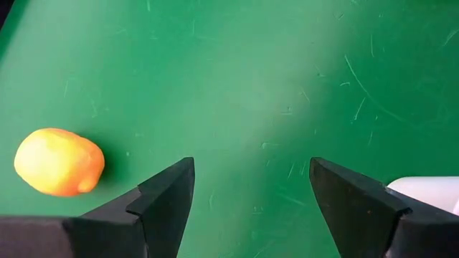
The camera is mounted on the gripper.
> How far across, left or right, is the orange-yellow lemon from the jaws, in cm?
left by 14.3 cm
